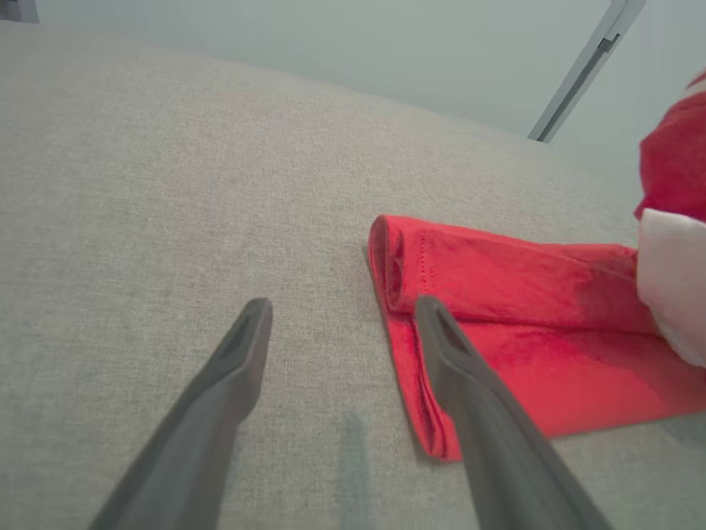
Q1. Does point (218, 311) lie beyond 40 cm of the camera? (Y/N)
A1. N

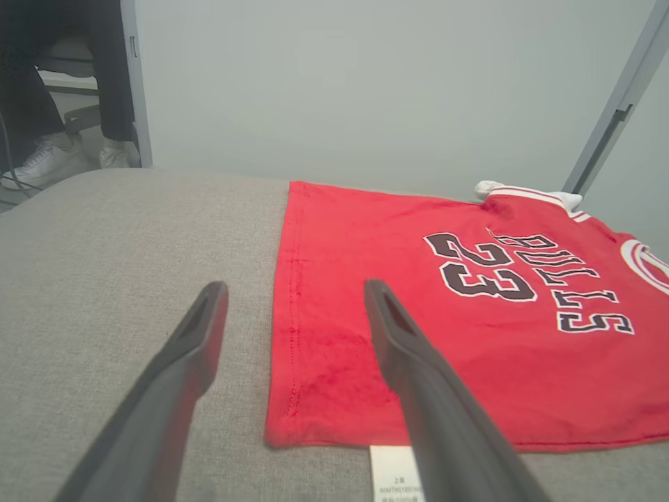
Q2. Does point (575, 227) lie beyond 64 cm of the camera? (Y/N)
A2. N

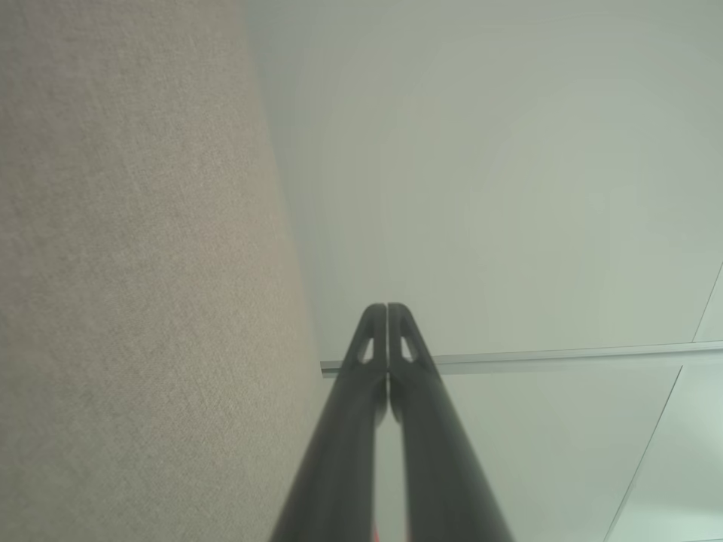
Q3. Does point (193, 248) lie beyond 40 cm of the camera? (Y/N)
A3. N

